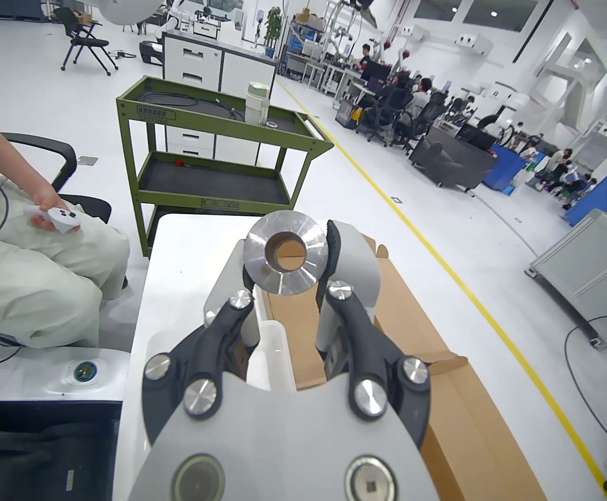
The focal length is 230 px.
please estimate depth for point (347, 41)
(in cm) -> around 518 centimeters
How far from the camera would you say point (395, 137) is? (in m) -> around 4.28 meters
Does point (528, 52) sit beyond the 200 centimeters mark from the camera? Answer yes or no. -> yes
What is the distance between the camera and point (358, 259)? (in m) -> around 0.10 meters
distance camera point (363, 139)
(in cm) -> around 396 centimeters
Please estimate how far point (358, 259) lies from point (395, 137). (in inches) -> around 196 inches
